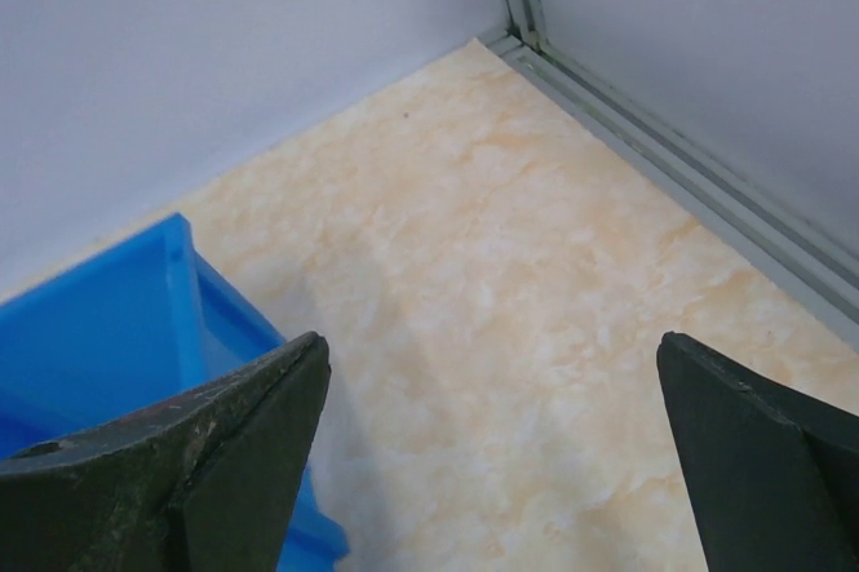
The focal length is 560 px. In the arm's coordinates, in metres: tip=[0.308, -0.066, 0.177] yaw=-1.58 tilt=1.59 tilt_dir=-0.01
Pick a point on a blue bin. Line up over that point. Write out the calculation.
Blue bin: pixel (134, 327)
Where the gripper would land: (588, 524)
Error right in the image ≈ -0.251 m
Error up in the image ≈ 0.108 m
Image right, in the arm's axes = (cos(yaw), sin(yaw)) = (cos(-1.58), sin(-1.58)) = (-0.009, -1.000)
Image up, in the arm's axes = (-sin(yaw), cos(yaw)) = (1.000, -0.009)
Move = error right × image right + error up × image up = -0.251 × (-0.009, -1.000) + 0.108 × (1.000, -0.009) = (0.110, 0.250) m
Goal = tip + move = (0.308, -0.066) + (0.110, 0.250) = (0.418, 0.184) m
Distance to move = √(0.110² + 0.250²) = 0.273 m
Lined up to begin with (within 0.02 m)? 0.273 ≥ 0.02, so no
